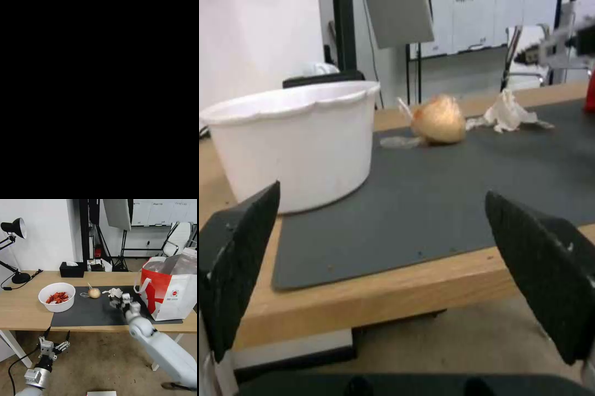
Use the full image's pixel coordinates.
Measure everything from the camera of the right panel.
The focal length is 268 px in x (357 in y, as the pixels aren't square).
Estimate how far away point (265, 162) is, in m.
0.280
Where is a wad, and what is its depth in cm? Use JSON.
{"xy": [507, 112], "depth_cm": 48.7}
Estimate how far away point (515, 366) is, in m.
1.020
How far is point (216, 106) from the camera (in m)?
0.367
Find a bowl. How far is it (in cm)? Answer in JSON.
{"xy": [295, 144], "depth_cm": 27.3}
